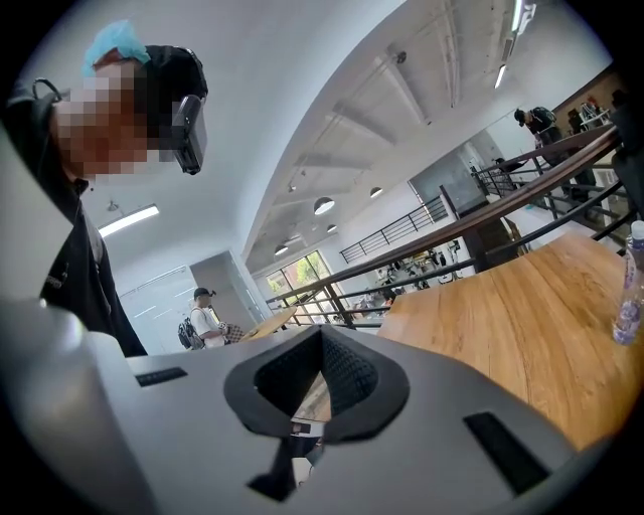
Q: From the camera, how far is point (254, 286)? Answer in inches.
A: 112 inches
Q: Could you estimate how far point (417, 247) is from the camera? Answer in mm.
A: 781 millimetres
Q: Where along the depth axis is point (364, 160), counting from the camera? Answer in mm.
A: 4881 millimetres
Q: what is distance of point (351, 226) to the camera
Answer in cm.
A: 748 centimetres
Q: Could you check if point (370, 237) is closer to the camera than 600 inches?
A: Yes
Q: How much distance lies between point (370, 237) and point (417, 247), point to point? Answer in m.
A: 6.34 metres
